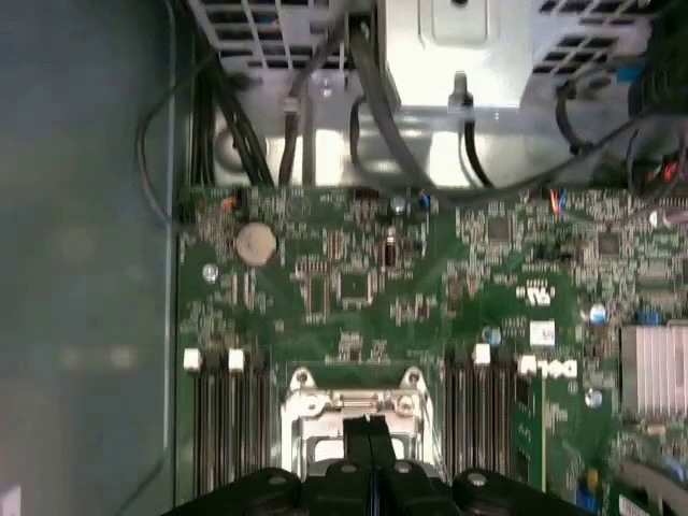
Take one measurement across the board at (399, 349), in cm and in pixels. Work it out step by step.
Actual size ≈ 22.6 cm
Edge pixels: (178, 348), (621, 352)
Apparent size = √((621 − 178)² + (352 − 348)²) = 443 px
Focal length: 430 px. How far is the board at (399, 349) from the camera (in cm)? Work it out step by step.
Distance from the camera = focal length × actual size / apparent size = 430 × 22.6 / 443 = 21.9 cm
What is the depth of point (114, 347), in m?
0.16
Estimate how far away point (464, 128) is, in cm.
22.8
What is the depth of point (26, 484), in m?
0.11
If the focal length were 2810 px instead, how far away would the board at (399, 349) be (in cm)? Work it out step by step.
Distance from the camera = focal length × actual size / apparent size = 2810 × 22.6 / 443 = 143.4 cm
